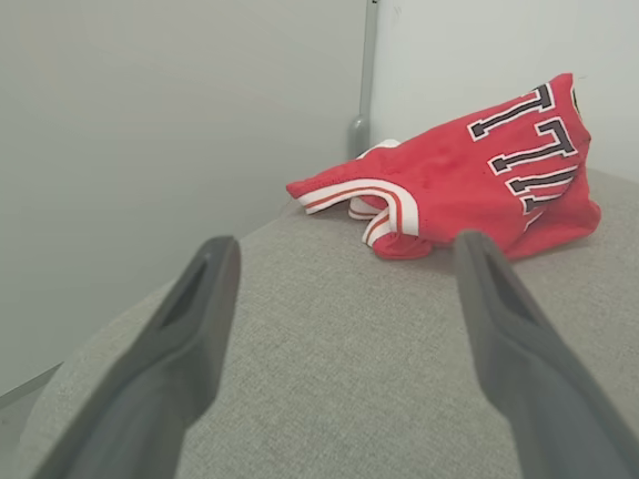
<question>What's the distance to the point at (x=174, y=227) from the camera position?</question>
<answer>70.3 cm</answer>
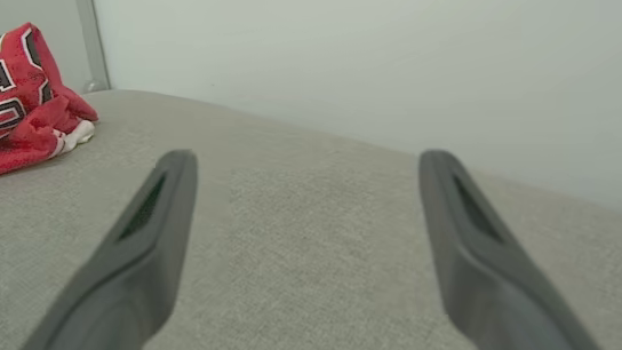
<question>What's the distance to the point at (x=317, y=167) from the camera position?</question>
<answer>46.6 cm</answer>
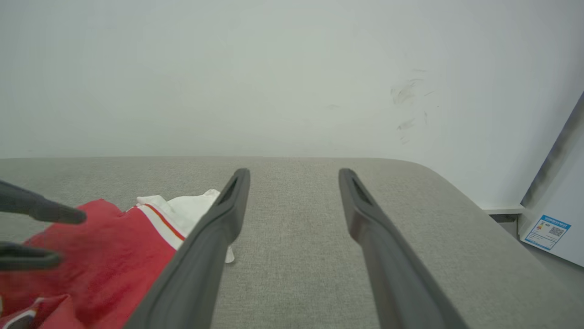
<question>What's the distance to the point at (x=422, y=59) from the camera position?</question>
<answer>54.7 cm</answer>
